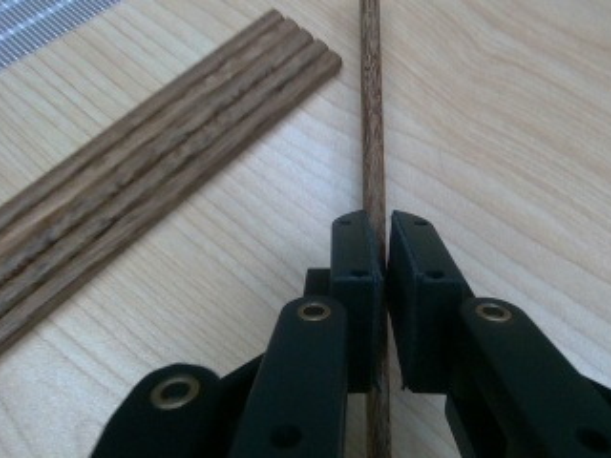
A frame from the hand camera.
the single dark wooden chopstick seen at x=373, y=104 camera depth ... 13.1 cm
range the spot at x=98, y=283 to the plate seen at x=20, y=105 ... Can't see any plate
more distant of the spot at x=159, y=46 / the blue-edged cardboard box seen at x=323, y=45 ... Not in view
